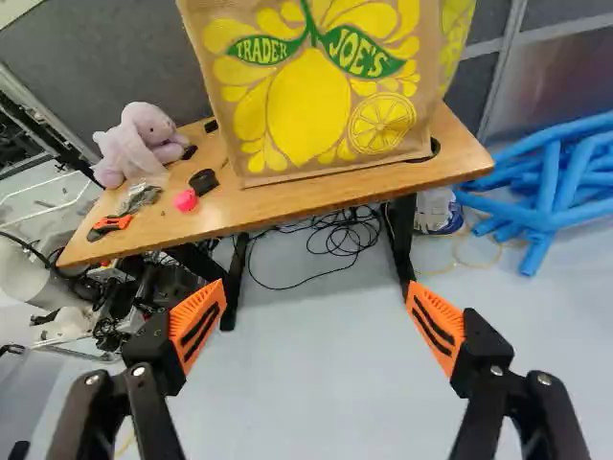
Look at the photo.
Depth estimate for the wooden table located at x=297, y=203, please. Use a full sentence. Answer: The range from the camera to the wooden table located at x=297, y=203 is 18.7in.
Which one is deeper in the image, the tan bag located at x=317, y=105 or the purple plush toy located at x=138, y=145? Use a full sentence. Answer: Comparing the tan bag located at x=317, y=105 and the purple plush toy located at x=138, y=145, the more distant object is the purple plush toy.
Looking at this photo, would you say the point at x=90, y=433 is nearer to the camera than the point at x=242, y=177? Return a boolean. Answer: true
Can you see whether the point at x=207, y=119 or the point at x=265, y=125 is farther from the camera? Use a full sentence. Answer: In terms of distance to the camera, between the point at x=207, y=119 and the point at x=265, y=125 the larger belongs to the point at x=207, y=119.
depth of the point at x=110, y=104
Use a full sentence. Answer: The point at x=110, y=104 sits 36.8in from the camera.
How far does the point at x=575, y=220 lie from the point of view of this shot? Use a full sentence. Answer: Looking through the camera, the point at x=575, y=220 is about 30.8in away.
